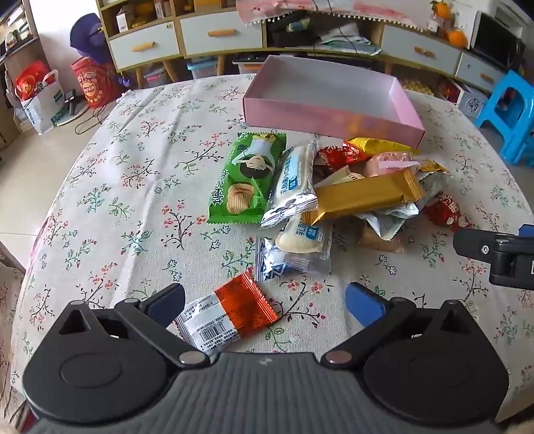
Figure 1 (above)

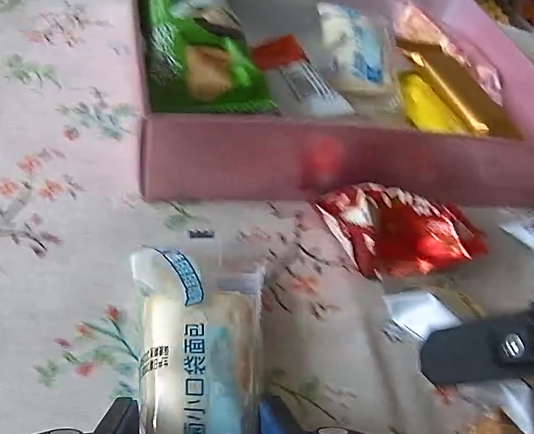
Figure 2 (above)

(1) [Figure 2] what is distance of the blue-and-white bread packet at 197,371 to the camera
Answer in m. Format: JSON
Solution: {"estimate_m": 0.138}
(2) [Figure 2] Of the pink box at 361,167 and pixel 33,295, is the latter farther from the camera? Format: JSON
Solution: {"estimate": false}
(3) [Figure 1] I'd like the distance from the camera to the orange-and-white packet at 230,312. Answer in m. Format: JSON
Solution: {"estimate_m": 0.182}
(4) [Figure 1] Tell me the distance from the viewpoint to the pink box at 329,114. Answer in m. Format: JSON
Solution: {"estimate_m": 0.287}
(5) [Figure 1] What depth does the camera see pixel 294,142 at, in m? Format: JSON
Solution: {"estimate_m": 0.307}
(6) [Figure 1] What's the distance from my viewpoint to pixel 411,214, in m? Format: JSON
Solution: {"estimate_m": 0.171}
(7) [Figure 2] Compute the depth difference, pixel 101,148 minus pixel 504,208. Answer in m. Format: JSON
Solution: {"estimate_m": -0.037}
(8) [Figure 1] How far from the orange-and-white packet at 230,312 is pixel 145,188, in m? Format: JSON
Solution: {"estimate_m": 0.182}
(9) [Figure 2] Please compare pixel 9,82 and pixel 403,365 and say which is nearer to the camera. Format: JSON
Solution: {"estimate": "pixel 403,365"}
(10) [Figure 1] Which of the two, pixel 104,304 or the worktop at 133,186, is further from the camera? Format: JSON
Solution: {"estimate": "worktop at 133,186"}
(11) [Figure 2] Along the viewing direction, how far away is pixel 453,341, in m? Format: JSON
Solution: {"estimate_m": 0.143}
